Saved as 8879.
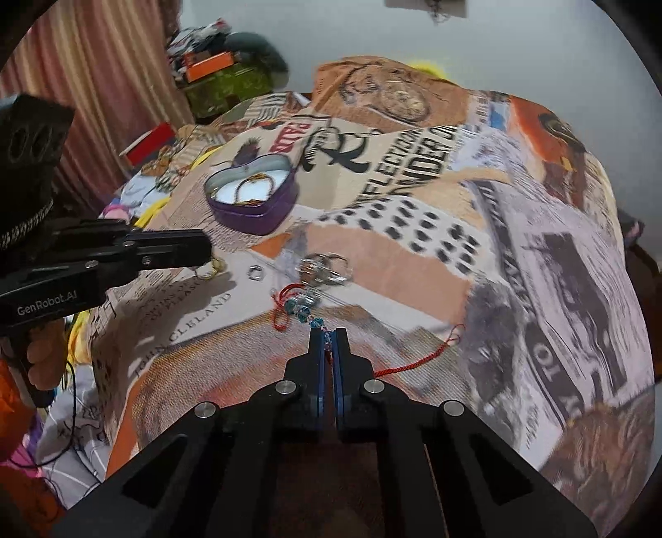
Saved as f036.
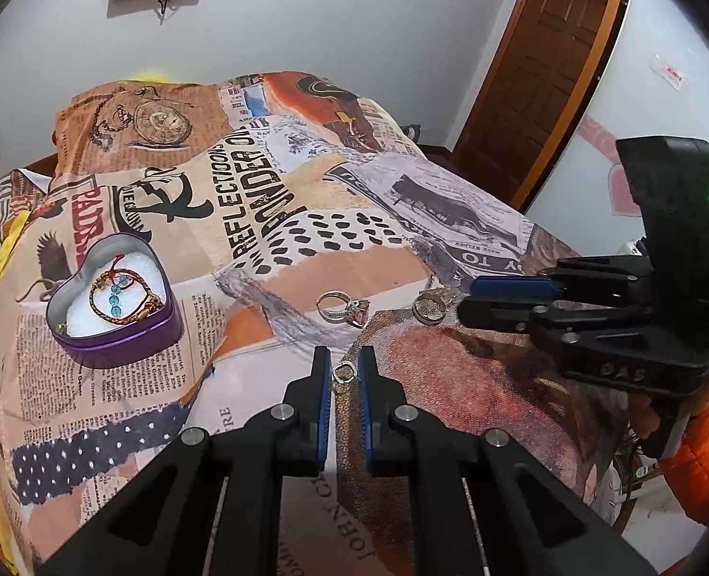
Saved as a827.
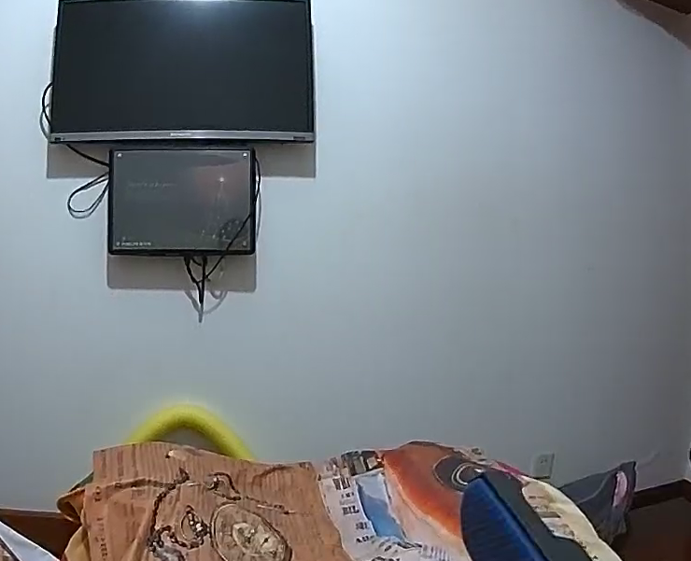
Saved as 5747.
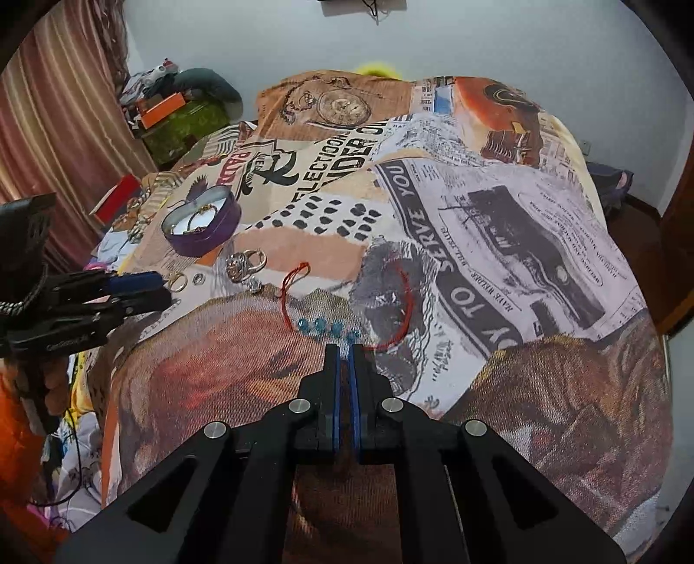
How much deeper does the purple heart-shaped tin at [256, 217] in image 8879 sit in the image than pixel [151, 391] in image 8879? Close to 123 millimetres.
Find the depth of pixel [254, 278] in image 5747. I'd estimate 186 millimetres.
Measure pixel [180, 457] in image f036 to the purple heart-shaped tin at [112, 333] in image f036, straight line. About 122 millimetres, straight-line.
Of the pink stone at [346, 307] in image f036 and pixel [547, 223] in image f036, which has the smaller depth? The pink stone at [346, 307] in image f036.
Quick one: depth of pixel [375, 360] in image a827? Roughly 1701 millimetres from the viewpoint.
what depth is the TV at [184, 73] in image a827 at Maybe 1456 millimetres.
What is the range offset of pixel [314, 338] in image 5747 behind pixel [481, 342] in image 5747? Pixel [314, 338] in image 5747 sits 22 millimetres further back.
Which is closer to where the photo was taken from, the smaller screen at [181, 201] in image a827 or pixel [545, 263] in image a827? Should be the smaller screen at [181, 201] in image a827.
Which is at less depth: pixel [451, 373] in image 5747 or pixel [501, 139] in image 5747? Pixel [451, 373] in image 5747 is nearer.
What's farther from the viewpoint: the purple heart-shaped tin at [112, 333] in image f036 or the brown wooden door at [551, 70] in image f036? The brown wooden door is the farther one.
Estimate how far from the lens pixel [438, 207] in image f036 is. Depth: 330 millimetres.
